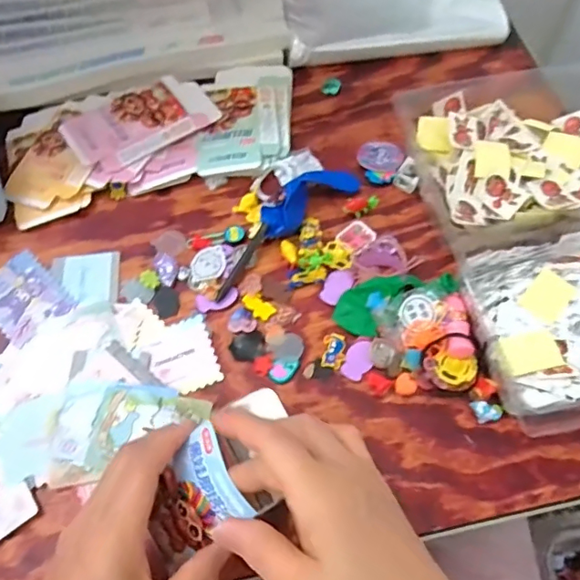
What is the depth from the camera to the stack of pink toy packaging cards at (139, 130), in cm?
54.1
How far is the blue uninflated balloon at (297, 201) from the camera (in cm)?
49.5
